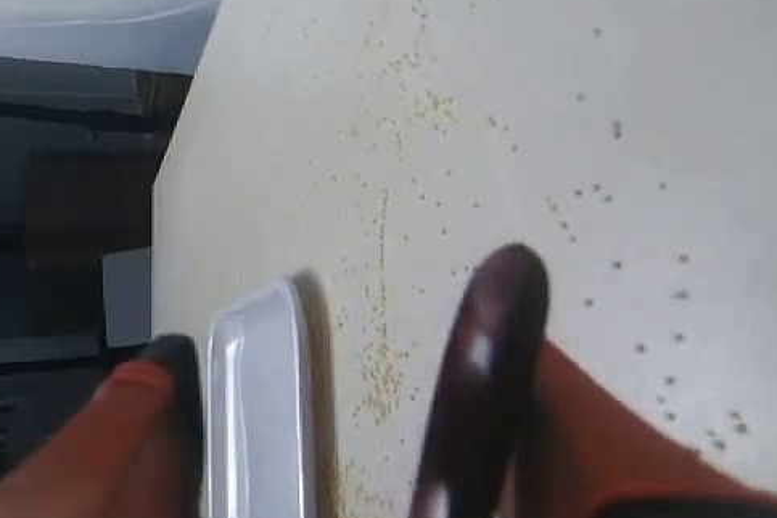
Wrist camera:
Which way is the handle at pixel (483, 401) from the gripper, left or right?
Right, judging by the image.

